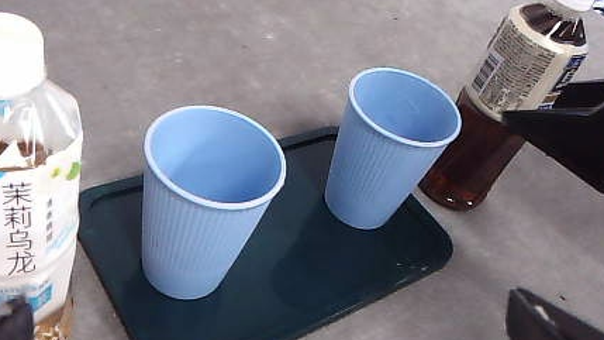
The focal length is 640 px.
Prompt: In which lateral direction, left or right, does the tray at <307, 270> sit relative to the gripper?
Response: right

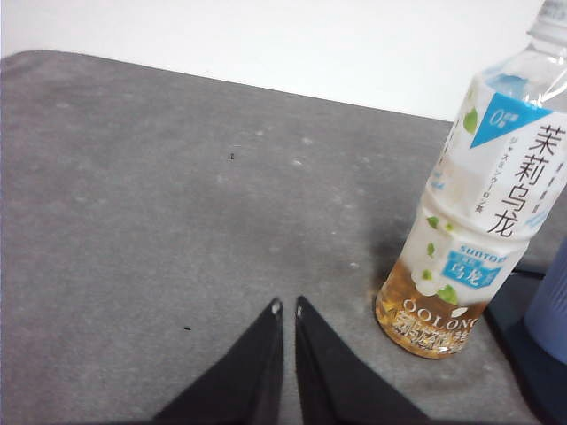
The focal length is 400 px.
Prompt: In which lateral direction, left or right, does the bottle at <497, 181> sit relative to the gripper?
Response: right

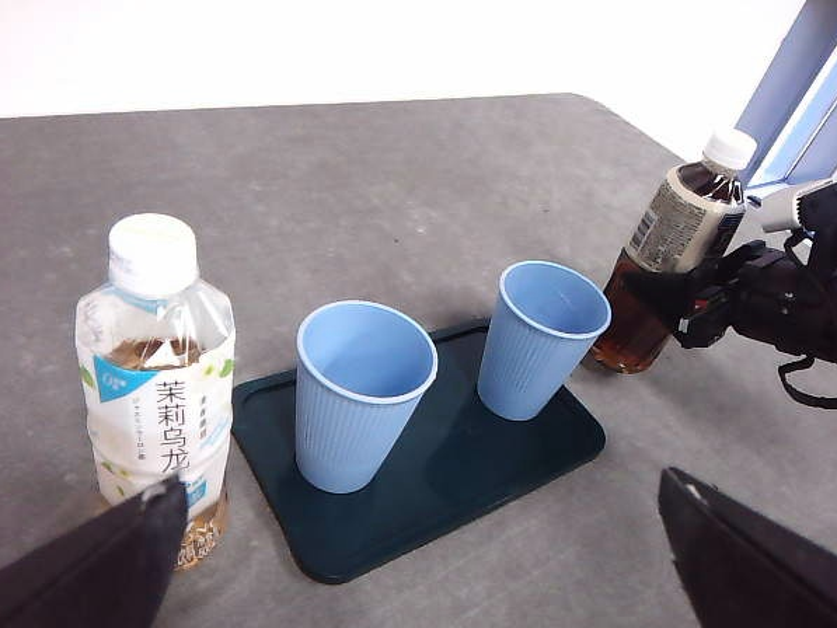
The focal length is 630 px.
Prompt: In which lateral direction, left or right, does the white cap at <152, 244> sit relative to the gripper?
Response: left

